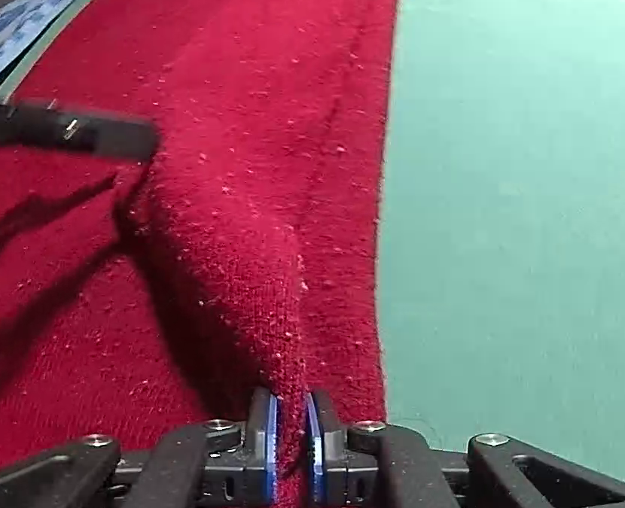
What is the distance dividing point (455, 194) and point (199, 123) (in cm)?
12.0

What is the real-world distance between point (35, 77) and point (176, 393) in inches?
15.32

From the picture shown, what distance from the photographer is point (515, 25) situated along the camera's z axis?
0.873 feet

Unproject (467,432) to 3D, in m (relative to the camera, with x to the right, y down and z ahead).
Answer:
(0.048, 0.055, 0.163)

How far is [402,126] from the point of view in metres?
0.251

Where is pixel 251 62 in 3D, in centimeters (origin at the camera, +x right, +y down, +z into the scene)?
(-3.2, -10.3, 28.8)

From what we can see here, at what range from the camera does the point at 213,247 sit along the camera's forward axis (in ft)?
0.642

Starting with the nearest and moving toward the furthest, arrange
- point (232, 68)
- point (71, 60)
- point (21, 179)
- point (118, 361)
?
point (118, 361), point (232, 68), point (21, 179), point (71, 60)

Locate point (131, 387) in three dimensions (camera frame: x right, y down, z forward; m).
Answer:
(-0.070, 0.051, 0.204)

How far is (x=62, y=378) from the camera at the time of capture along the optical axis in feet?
0.733

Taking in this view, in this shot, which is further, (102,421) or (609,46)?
(609,46)

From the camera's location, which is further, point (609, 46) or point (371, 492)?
point (609, 46)

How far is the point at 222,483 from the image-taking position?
0.087m

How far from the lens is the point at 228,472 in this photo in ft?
0.287

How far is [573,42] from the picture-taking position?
9.62 inches

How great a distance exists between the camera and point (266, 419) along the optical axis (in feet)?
0.370

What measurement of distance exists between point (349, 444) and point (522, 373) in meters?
0.090

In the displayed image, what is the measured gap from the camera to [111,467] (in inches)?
3.14

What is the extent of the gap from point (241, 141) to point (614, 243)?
0.533 feet

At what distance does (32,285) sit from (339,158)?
0.169 metres

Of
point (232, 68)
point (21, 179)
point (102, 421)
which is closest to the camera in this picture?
point (102, 421)

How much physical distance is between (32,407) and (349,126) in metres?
0.189

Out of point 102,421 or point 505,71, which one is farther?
point 505,71
